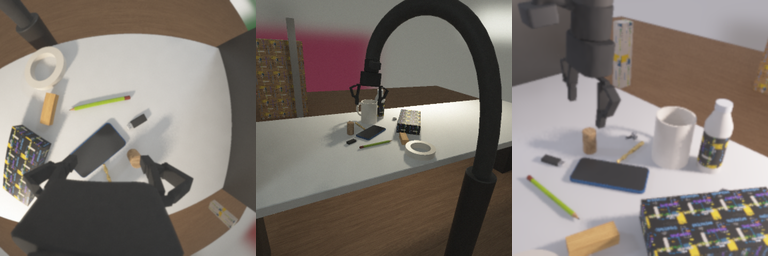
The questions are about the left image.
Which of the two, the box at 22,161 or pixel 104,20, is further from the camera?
Pixel 104,20, by depth.

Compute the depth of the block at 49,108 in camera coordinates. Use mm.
It's about 233mm away.

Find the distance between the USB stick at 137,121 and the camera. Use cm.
Close to 29cm.

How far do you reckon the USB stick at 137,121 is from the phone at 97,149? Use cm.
11cm or so.

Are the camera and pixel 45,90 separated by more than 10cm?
Yes

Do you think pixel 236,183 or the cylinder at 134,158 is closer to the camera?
The cylinder at 134,158.

